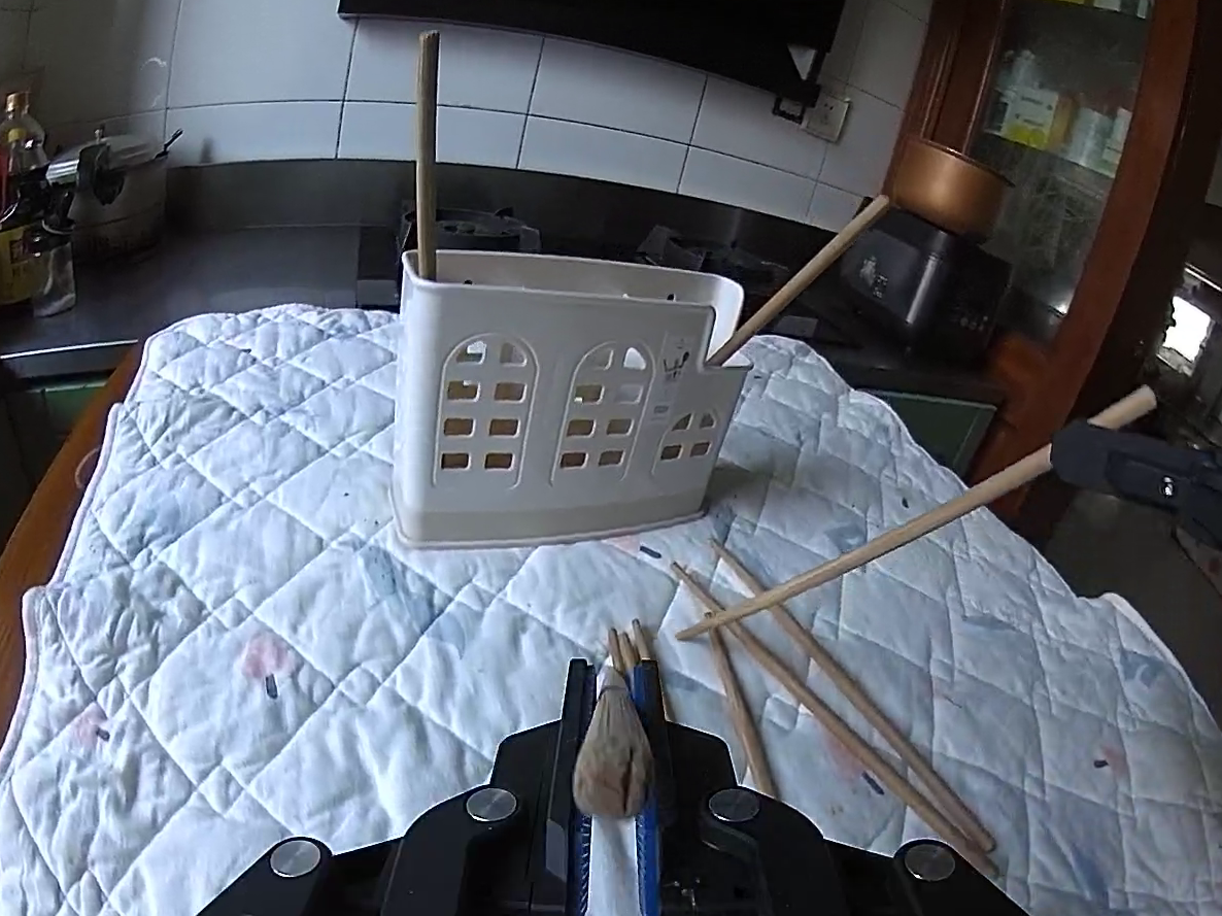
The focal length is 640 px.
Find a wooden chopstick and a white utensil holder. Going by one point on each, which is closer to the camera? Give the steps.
Wooden chopstick: pixel (613, 767), depth ≈ 8.6 cm
White utensil holder: pixel (563, 398), depth ≈ 30.1 cm
Comparison: 8.6 < 30.1
Answer: wooden chopstick
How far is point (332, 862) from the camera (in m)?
0.066
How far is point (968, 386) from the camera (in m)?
0.996
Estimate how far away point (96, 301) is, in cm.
55.2
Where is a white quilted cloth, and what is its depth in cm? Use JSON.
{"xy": [218, 678], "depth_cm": 22.9}
